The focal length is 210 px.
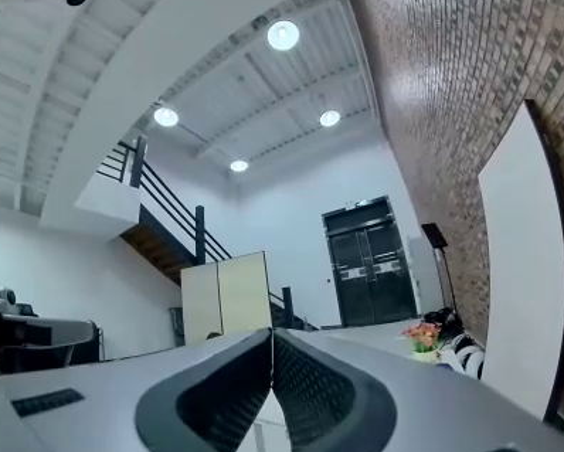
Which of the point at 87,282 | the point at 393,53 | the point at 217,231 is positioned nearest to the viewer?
the point at 393,53

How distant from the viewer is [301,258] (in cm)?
611.3

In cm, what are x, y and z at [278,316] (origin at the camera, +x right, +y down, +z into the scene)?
(-7.9, 225.2, 506.4)

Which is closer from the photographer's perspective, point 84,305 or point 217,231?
point 84,305

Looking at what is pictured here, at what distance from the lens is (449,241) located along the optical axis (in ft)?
8.76

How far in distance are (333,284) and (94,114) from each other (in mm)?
5761

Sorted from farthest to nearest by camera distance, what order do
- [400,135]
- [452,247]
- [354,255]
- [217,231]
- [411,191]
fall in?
[217,231]
[354,255]
[411,191]
[400,135]
[452,247]

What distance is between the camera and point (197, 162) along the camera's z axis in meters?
6.44

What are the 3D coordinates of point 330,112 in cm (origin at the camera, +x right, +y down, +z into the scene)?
(123.5, -283.3, 493.3)

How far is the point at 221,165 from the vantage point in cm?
744.3

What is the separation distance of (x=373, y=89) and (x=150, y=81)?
530.0 cm

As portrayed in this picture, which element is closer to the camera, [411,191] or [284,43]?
[284,43]

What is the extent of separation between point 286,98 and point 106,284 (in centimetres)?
598.3

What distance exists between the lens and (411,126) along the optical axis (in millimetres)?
2922

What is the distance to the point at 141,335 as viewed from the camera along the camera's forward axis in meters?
3.62

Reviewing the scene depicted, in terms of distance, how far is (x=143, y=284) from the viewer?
13.412 feet

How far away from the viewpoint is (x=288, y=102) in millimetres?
5106

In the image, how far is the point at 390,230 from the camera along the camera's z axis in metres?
5.23

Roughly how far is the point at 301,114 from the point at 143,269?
19.127ft

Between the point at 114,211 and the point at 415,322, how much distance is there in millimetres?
6216

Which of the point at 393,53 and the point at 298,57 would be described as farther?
the point at 298,57

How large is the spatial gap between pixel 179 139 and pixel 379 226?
6294 millimetres

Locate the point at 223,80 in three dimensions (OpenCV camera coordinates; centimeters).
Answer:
(-137.2, -347.2, 439.4)
